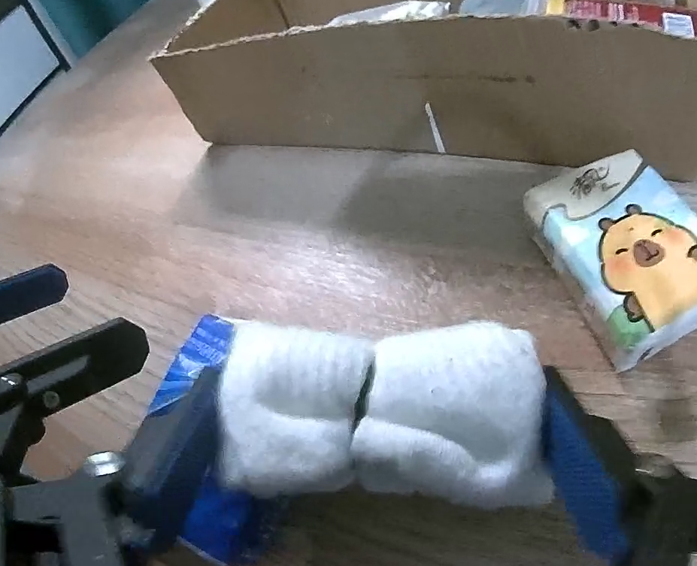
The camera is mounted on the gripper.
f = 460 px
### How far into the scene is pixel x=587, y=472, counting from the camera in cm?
7.4 centimetres.

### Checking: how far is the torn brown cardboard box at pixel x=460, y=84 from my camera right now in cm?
15.0 centimetres.

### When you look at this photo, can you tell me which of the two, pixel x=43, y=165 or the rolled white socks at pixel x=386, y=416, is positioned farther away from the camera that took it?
Pixel x=43, y=165.

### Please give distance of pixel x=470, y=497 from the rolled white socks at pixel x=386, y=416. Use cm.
2.7 centimetres.

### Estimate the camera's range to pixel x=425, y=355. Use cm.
10.1 centimetres.

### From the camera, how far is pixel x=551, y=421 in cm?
9.3 centimetres.

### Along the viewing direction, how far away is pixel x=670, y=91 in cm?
11.2 centimetres.

